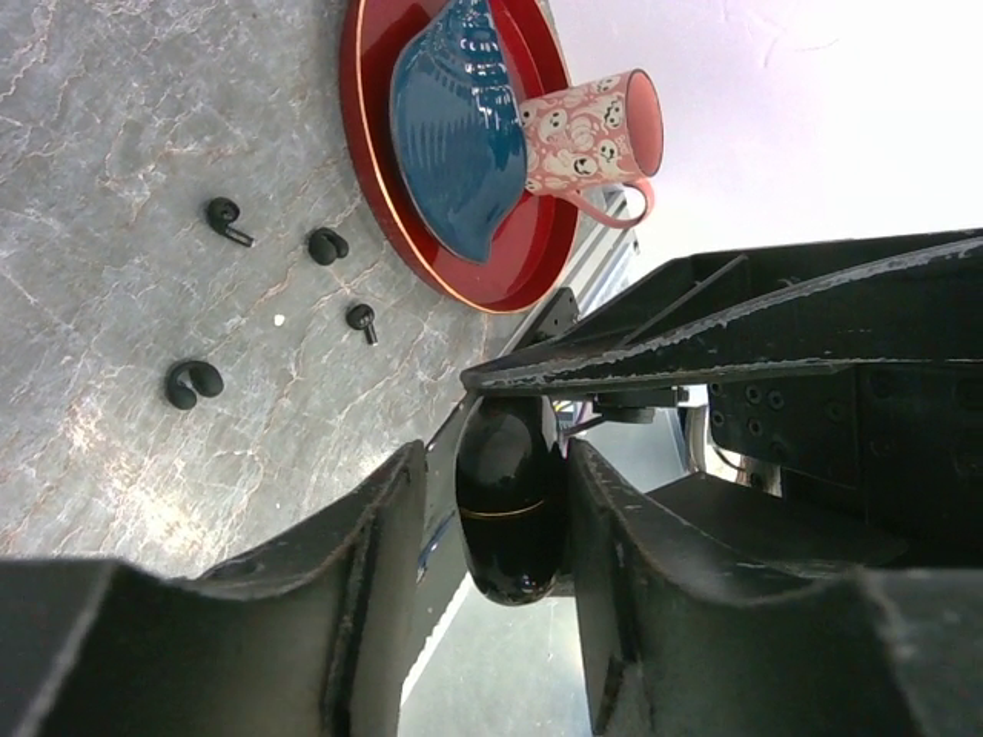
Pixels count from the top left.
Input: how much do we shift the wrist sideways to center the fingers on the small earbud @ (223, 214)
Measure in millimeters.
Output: 145 left
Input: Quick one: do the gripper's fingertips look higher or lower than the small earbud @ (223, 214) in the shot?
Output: lower
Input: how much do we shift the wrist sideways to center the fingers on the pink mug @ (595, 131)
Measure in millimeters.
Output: 79 right
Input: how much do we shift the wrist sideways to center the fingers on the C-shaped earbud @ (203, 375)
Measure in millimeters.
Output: 150 left
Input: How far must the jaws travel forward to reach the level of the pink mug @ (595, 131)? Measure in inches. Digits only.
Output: 14.9
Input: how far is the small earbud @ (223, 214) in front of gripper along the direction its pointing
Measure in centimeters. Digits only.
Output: 18.6
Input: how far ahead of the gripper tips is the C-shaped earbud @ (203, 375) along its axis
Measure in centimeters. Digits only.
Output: 11.3
